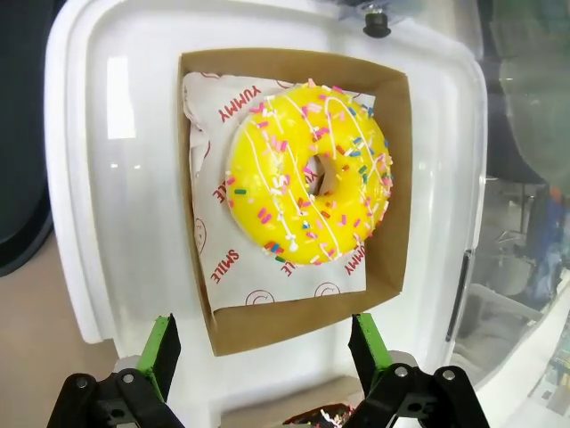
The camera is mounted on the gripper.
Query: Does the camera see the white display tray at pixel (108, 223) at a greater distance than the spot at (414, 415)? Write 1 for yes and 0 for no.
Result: 1
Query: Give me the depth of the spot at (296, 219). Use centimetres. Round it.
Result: The camera is 15 cm from the spot at (296, 219).
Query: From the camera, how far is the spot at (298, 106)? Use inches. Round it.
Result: Roughly 6 in from the viewpoint.
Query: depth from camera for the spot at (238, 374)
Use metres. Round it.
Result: It's about 0.19 m away.
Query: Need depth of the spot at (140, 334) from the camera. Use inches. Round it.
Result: Approximately 6 in.
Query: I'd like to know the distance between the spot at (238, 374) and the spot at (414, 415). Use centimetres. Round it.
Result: Roughly 13 cm.
